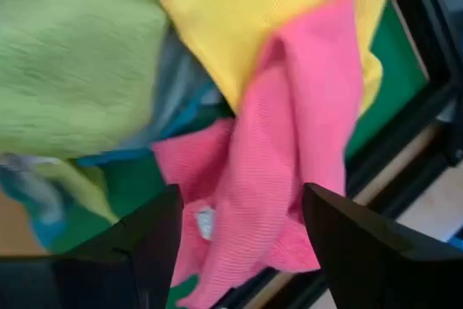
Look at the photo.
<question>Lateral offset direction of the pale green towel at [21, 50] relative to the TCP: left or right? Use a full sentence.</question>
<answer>Aligning the TCP with the pale green towel at [21, 50] requires a shift to the left.</answer>
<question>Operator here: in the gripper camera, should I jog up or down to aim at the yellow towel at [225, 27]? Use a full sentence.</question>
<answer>Pointing the TCP at the yellow towel at [225, 27] means moving it in the image up.</answer>
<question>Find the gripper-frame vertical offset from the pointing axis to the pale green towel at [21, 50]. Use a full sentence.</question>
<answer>In the gripper's frame, the pale green towel at [21, 50] sits relative to its pointing line, up or down, at 2.2 inches up.</answer>
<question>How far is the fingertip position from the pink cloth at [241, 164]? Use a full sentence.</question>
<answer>The separation between the fingertips and the pink cloth at [241, 164] measures 2.5 inches.</answer>
